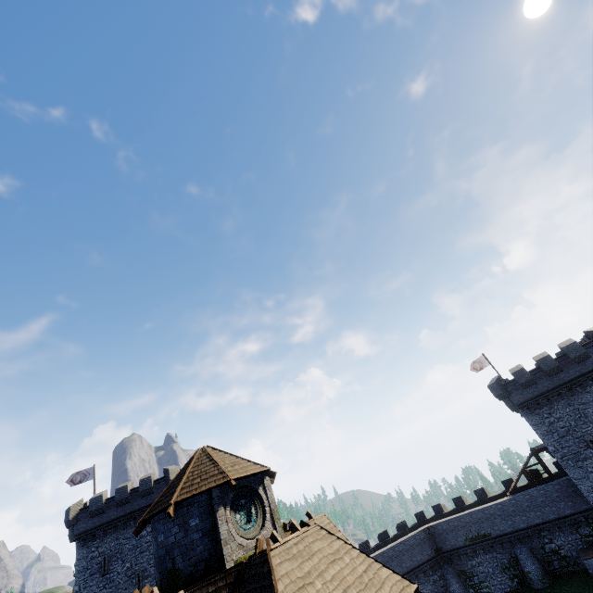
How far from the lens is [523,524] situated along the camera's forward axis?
101ft

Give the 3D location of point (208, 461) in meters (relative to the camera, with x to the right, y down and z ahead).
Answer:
(-4.25, 8.03, 14.39)

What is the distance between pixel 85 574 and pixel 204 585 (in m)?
31.2

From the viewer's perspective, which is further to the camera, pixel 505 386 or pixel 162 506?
pixel 505 386

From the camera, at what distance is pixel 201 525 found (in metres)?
11.9

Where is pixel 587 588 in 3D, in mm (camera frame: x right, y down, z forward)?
(25031, 25111, 25469)

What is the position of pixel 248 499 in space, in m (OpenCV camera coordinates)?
(-2.22, 9.44, 13.77)

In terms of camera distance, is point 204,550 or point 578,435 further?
point 578,435

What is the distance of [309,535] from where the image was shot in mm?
11938

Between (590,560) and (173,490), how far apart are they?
37.1m

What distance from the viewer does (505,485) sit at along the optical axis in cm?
3553

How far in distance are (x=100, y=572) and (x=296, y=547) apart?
32618 millimetres

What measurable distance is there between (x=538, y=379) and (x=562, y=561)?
17402mm

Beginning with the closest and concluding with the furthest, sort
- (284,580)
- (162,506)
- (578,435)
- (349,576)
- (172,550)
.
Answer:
1. (284,580)
2. (349,576)
3. (172,550)
4. (162,506)
5. (578,435)

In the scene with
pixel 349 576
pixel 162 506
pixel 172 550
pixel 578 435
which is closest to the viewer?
pixel 349 576

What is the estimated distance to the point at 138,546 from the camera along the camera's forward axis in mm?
31016

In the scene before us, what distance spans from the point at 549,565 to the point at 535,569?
1675 mm

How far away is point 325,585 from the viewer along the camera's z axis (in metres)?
10.1

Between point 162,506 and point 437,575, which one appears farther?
point 437,575

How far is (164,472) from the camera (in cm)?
3472

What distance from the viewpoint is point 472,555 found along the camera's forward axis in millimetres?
33000

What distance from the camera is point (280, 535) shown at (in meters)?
13.5

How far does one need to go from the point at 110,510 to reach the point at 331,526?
29.2 meters
